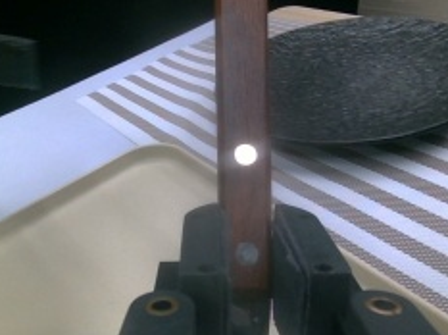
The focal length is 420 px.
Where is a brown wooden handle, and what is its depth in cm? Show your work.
Position in the image: (245, 180)
Edges: (217, 142), (267, 141)
Span in the image = sqrt((267 - 217)^2 + (142 - 141)^2) = 50 px
Physical span ≈ 1.2 cm
Depth = focal length * physical span / span in the image = 420 * 1.2 / 50 = 10.1 cm
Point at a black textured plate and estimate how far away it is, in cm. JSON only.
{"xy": [377, 77], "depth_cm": 33.1}
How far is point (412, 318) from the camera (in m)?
0.06
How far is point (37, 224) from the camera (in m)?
0.29
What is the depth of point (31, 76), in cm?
20.8
